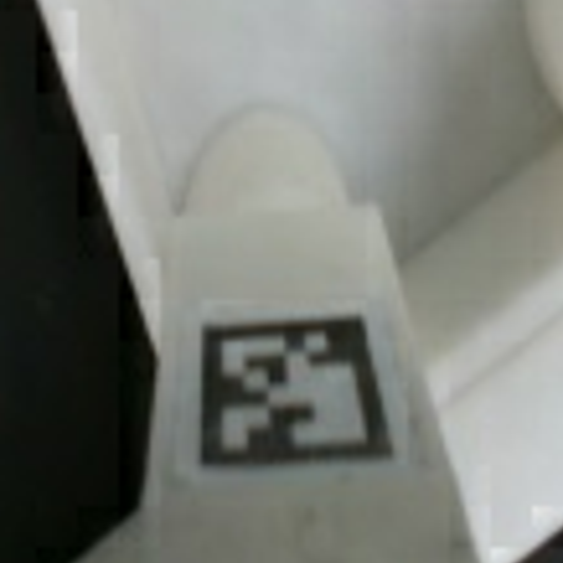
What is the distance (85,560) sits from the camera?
0.530 feet

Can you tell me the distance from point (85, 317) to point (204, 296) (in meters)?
0.069

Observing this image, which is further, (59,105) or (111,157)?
(59,105)

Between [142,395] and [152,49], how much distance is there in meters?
0.039

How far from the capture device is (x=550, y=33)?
0.456ft

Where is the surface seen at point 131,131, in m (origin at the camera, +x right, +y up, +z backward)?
(-0.025, 0.014, -0.134)

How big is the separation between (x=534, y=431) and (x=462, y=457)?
0.012 m

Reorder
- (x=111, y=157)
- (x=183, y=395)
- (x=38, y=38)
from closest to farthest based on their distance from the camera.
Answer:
(x=183, y=395)
(x=111, y=157)
(x=38, y=38)

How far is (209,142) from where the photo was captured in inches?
5.88

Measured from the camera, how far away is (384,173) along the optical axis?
0.153 meters

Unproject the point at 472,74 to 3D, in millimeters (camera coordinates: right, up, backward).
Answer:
(35, 21, -151)

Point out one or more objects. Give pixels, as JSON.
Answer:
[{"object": "white post", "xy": [296, 457]}]

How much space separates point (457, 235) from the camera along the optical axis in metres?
0.154

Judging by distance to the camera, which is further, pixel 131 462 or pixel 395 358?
pixel 131 462

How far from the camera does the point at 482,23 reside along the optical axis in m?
0.149

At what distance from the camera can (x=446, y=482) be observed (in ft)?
0.241

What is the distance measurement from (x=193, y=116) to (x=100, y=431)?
41 mm

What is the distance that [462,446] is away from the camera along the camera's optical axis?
0.449ft
